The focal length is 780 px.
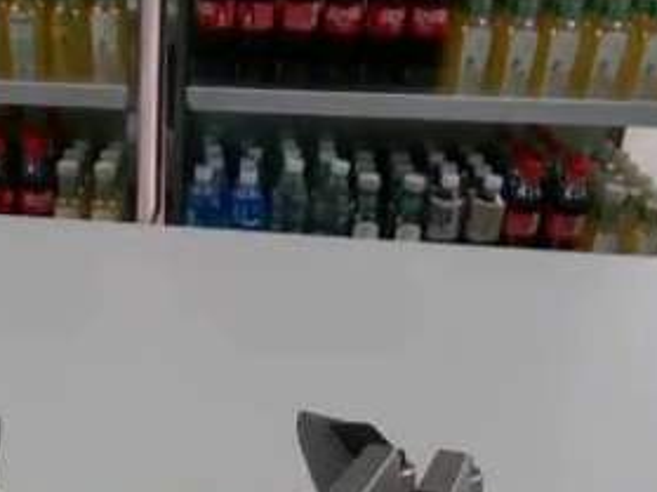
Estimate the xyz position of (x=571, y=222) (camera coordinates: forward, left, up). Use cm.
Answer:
(149.9, -41.4, 3.6)

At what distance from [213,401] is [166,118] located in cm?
96.0

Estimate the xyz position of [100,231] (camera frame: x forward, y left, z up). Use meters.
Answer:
(0.576, 0.173, 0.011)

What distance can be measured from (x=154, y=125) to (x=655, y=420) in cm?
97.7

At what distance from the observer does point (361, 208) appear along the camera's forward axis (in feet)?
4.781

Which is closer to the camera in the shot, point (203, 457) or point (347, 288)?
point (203, 457)

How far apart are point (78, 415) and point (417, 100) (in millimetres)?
1087

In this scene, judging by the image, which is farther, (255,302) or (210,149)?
(210,149)

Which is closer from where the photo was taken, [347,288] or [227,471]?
[227,471]

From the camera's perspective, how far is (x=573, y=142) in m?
1.646

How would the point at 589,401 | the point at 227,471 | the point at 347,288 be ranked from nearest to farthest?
the point at 227,471 < the point at 589,401 < the point at 347,288

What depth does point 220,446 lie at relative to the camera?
1.200 feet

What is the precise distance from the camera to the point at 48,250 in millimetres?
536

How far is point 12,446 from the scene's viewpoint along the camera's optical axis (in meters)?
0.342

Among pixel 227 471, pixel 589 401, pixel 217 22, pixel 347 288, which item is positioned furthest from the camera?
pixel 217 22

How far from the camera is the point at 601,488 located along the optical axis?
0.378 metres

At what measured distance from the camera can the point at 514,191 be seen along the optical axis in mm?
1475

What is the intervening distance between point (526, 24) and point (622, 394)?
1036 millimetres

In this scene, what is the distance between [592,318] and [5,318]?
1.211 ft

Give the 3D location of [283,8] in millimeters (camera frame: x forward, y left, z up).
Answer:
(1347, 82, 392)

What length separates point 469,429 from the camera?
0.407 metres

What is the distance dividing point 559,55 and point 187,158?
63.8cm

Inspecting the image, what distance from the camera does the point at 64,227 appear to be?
22.77 inches
